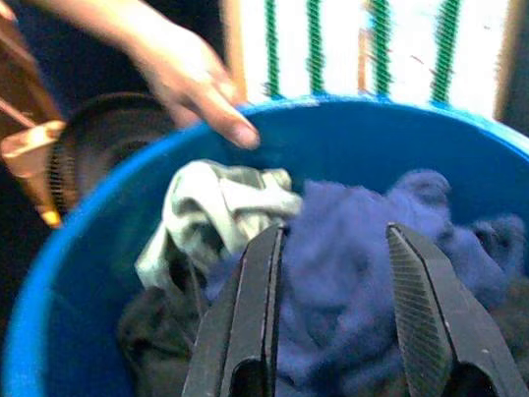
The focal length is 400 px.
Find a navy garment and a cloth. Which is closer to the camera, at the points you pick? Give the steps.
Navy garment: at (337, 346), depth ~ 15.7 cm
Cloth: at (219, 205), depth ~ 27.0 cm
Comparison: 15.7 < 27.0
Closer to the camera: navy garment
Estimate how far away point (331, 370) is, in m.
0.16
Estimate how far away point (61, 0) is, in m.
0.35
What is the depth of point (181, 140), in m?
0.29
